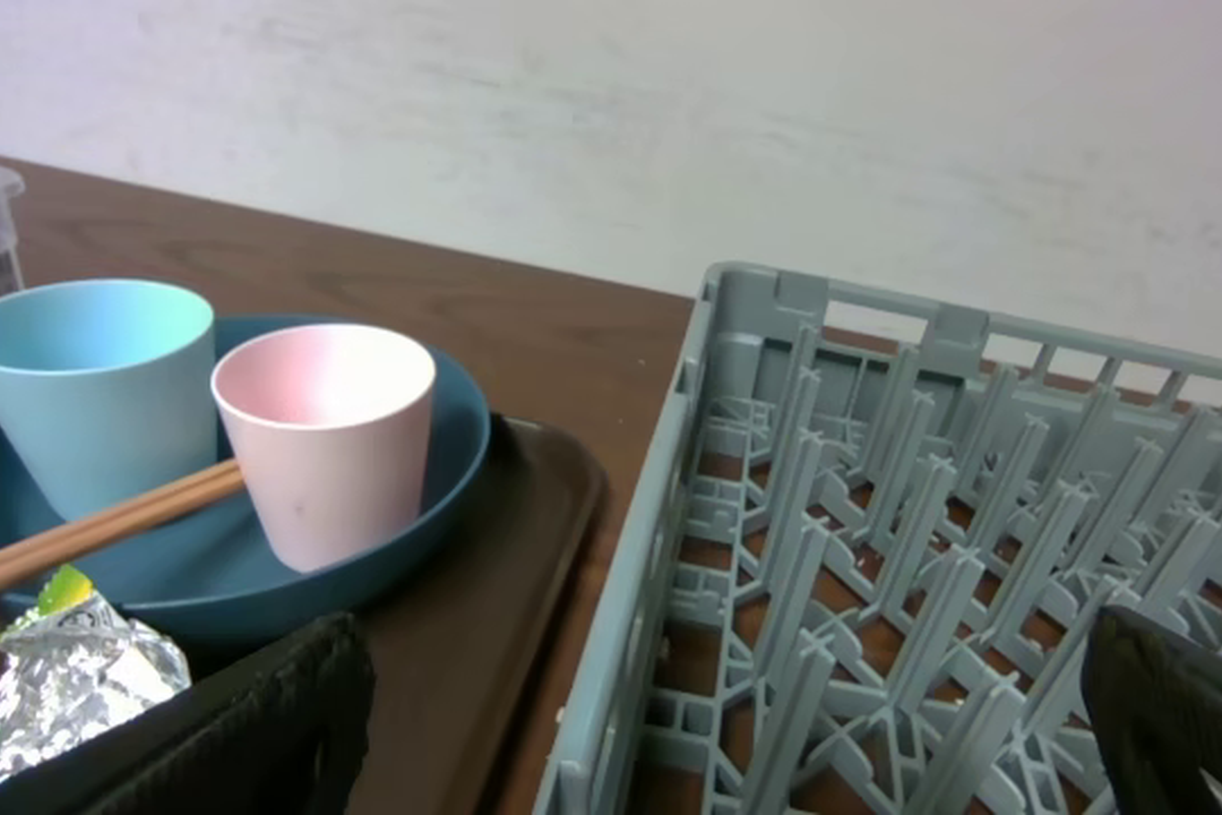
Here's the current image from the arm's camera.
<question>Would the pink cup at (322, 385) make it through a 1.3 in-wide passage? Write 1 for yes and 0 for no.</question>
<answer>0</answer>
